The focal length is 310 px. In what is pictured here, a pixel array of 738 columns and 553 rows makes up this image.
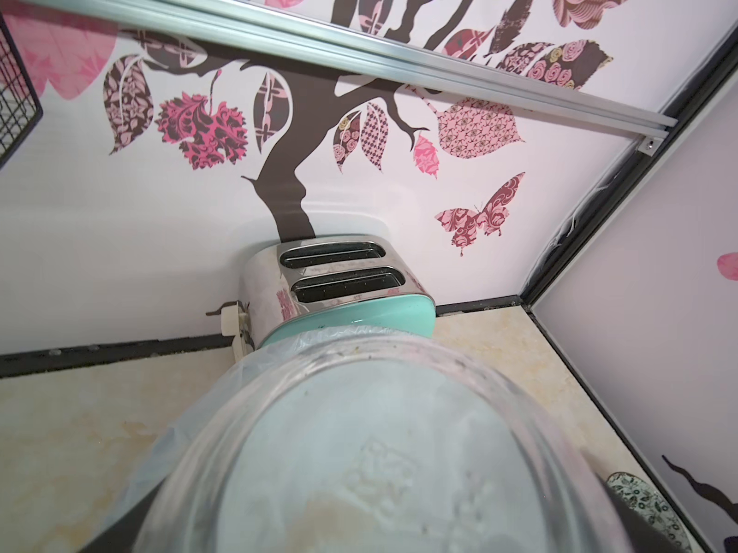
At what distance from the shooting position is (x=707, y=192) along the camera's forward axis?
1.652 feet

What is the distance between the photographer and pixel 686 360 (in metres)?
0.546

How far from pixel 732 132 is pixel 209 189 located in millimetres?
792

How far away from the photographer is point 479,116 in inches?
16.94

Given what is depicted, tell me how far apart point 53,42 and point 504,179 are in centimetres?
57.4

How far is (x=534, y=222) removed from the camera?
2.151ft

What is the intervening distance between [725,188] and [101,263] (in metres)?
0.929

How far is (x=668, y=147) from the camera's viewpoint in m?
0.538

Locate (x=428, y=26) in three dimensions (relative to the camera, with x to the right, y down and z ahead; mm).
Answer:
(65, -256, 326)

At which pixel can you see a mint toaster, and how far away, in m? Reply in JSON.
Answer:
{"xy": [342, 287], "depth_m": 0.384}

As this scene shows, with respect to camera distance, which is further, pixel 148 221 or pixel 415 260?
pixel 415 260

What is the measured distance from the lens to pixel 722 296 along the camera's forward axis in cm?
49.8

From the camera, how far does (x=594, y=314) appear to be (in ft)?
2.257

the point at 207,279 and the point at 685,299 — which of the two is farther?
the point at 685,299

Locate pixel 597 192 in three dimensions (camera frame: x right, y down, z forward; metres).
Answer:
(0.488, -0.168, 0.639)

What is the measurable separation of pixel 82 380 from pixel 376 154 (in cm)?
47.1

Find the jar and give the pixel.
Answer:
(376, 454)

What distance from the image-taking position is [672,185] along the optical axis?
0.545 metres

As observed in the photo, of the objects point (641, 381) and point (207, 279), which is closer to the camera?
point (207, 279)
